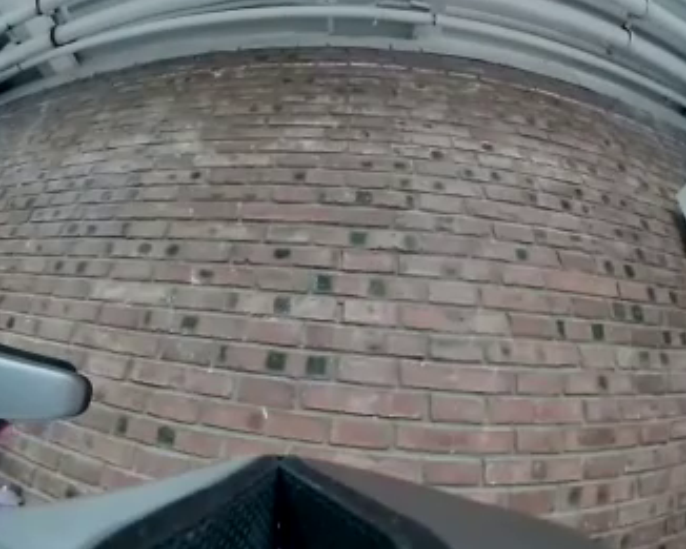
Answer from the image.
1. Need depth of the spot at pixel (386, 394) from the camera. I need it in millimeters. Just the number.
573
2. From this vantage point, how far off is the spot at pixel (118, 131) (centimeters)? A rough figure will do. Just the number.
88
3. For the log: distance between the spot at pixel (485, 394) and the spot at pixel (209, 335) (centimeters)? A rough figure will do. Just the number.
56
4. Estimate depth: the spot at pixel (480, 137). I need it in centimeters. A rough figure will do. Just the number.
92
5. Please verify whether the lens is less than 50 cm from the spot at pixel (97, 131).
no
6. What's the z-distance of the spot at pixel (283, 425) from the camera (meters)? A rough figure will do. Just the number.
0.53
